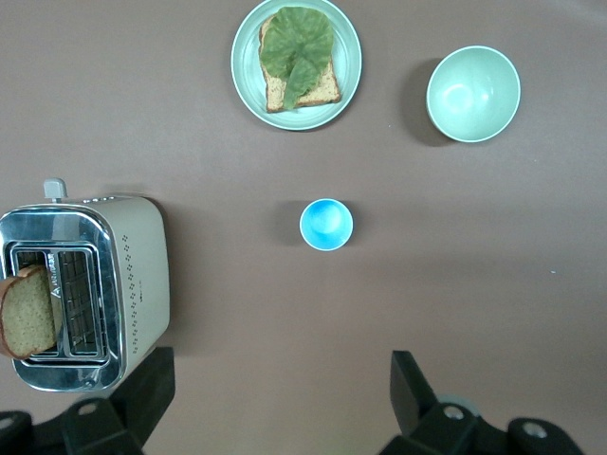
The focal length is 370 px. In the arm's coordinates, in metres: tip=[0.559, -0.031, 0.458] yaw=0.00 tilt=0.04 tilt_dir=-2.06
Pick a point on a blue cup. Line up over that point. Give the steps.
Blue cup: pixel (325, 222)
Going straight down, the gripper lands at: (305, 239)
Gap right in the picture ≈ 0.033 m
Gap up in the picture ≈ 0.021 m
Picture right, in the arm's axes = (cos(yaw), sin(yaw)) = (cos(0.00), sin(0.00)) = (1.000, 0.000)
Picture up, in the arm's axes = (-sin(yaw), cos(yaw)) = (0.000, 1.000)
Move = gap right × picture right + gap up × picture up = 0.033 × (1.000, 0.000) + 0.021 × (0.000, 1.000) = (0.033, 0.021) m
Goal = tip + move = (0.559, -0.031) + (0.033, 0.021) = (0.592, -0.010) m
Length of the move = √(0.033² + 0.021²) = 0.039 m
Lined up before moving (within 0.02 m)? 0.039 ≥ 0.02, so no
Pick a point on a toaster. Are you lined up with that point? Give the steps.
Toaster: pixel (100, 246)
Going straight down, the gripper lands at: (305, 239)
Gap right in the picture ≈ -0.250 m
Gap up in the picture ≈ 0.013 m
Picture right, in the arm's axes = (cos(yaw), sin(yaw)) = (cos(0.00), sin(0.00)) = (1.000, 0.000)
Picture up, in the arm's axes = (-sin(yaw), cos(yaw)) = (0.000, 1.000)
Move = gap right × picture right + gap up × picture up = -0.250 × (1.000, 0.000) + 0.013 × (0.000, 1.000) = (-0.250, 0.013) m
Goal = tip + move = (0.559, -0.031) + (-0.250, 0.013) = (0.309, -0.018) m
Length of the move = √((-0.250)² + 0.013²) = 0.250 m
Lined up (within 0.02 m)? 0.250 ≥ 0.02, so no
